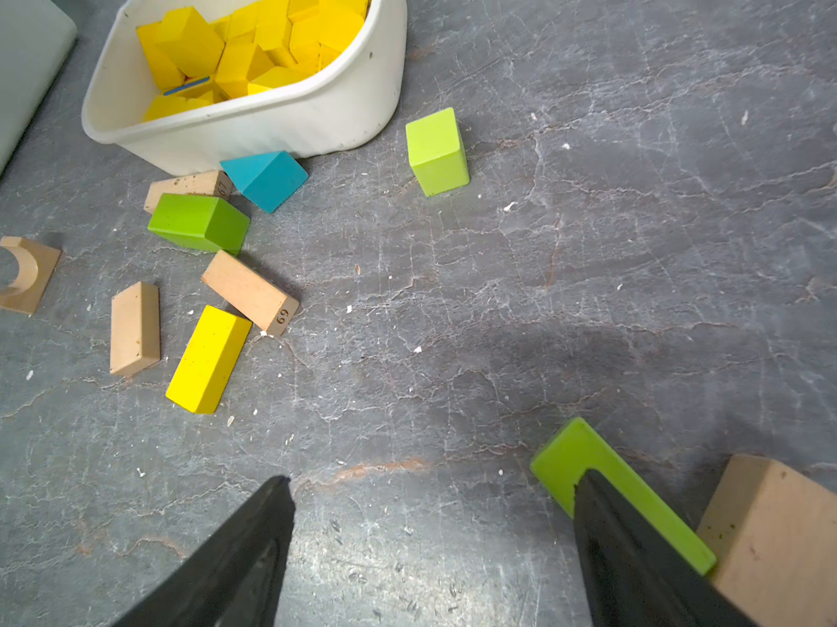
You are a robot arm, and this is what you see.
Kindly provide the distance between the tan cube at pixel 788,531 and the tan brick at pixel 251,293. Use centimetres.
27.0cm
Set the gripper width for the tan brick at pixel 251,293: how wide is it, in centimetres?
2.5cm
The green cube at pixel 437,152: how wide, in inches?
1.2in
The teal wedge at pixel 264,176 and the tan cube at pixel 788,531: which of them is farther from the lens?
The teal wedge
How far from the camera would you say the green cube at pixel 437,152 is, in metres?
0.198m
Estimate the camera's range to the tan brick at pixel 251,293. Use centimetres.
23.0cm
